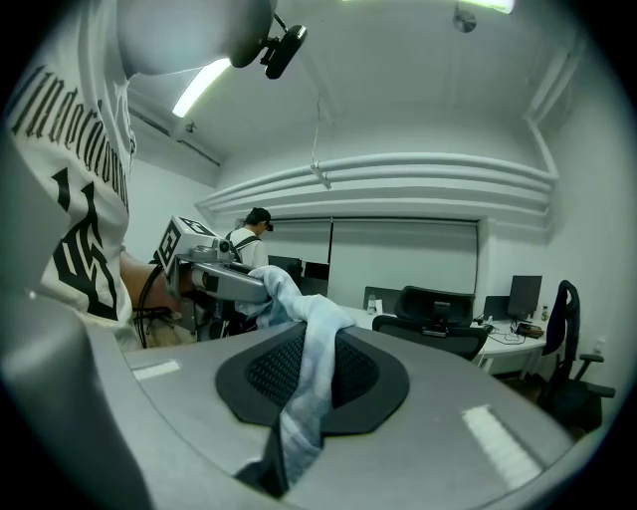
(1) Roughly how far is the spot at (219,138) from the spot at (279,237) in the actual scene in metres?
Solution: 2.3
(2) Roughly how far is the spot at (293,122) from the spot at (309,225) in the actual scene in metres?
Solution: 1.6
(3) Roughly how far is the spot at (280,134) from the spot at (240,160) in the actual scene in metres?
Solution: 1.0
(4) So how far away from us is the spot at (240,160) in this picture in metres?
Solution: 2.4
(5) Tell me whether the spot at (309,225) is closer to the camera than the spot at (353,205). (yes/no)
Solution: no
